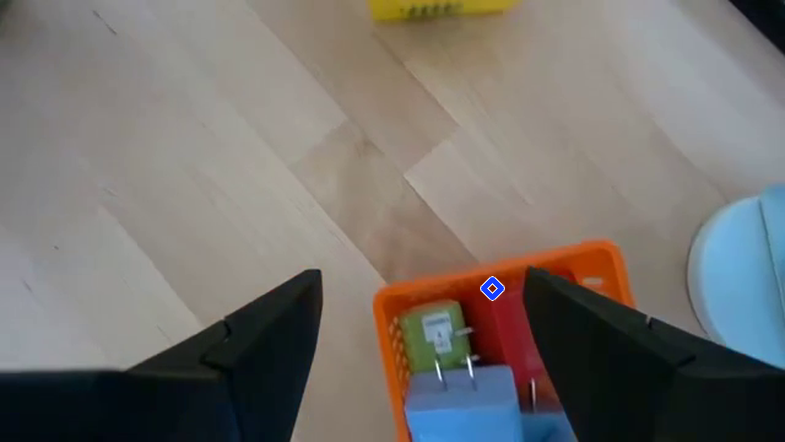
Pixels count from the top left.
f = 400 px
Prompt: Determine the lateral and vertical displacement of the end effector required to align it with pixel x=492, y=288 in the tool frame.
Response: Right by 1.5 inches, then down by 1.6 inches.

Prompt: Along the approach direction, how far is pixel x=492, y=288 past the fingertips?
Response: 2.7 inches.

